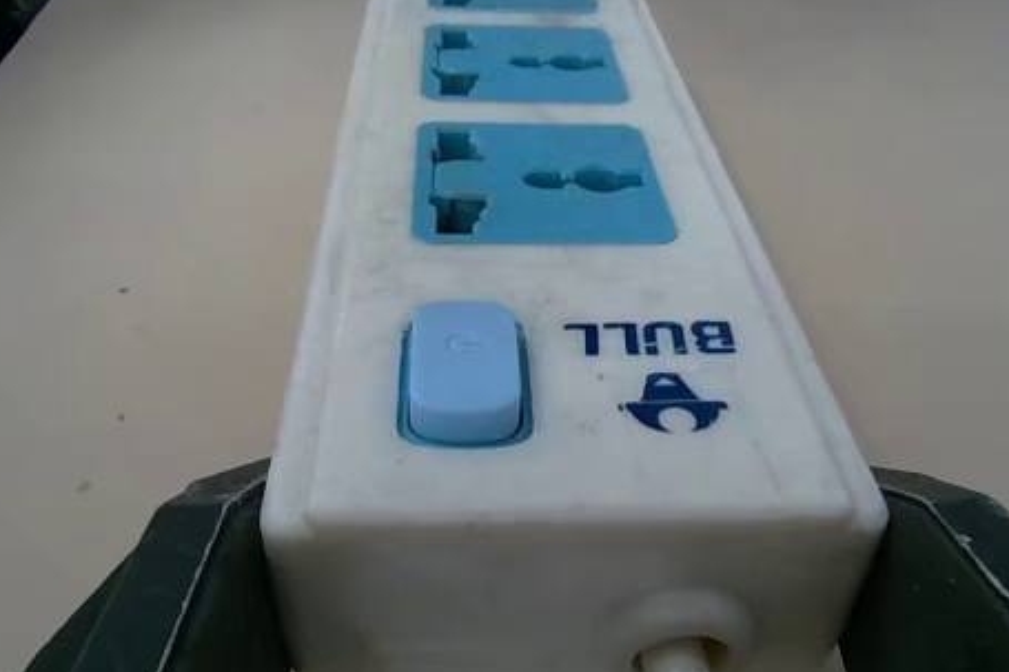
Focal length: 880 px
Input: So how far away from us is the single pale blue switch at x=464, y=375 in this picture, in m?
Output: About 0.08 m
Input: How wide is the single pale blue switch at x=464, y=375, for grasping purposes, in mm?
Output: About 12 mm
